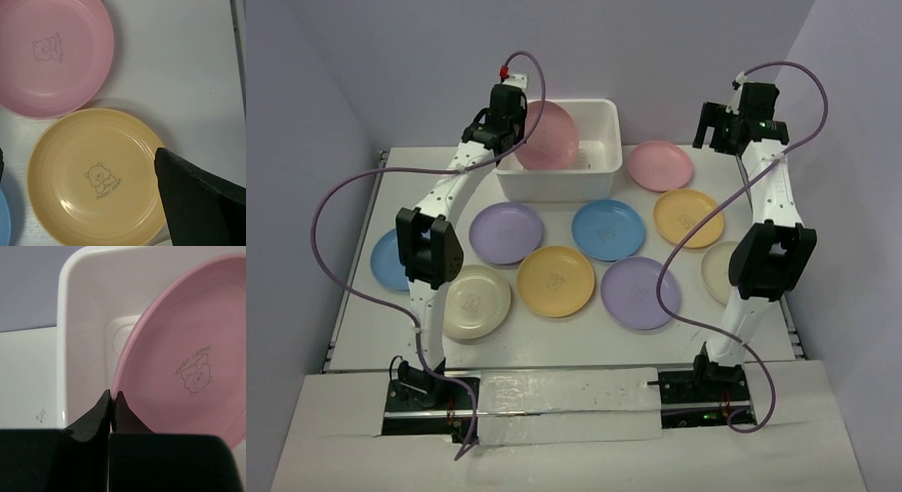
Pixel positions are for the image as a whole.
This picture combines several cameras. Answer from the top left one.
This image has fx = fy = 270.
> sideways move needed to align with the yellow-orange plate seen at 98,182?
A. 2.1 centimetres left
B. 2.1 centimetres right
B. 2.1 centimetres right
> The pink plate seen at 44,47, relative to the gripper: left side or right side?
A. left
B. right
A. left
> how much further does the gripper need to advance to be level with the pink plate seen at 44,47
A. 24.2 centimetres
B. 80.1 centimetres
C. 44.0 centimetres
A. 24.2 centimetres
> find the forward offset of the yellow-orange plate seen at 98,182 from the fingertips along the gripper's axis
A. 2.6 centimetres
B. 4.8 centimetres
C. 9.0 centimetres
C. 9.0 centimetres
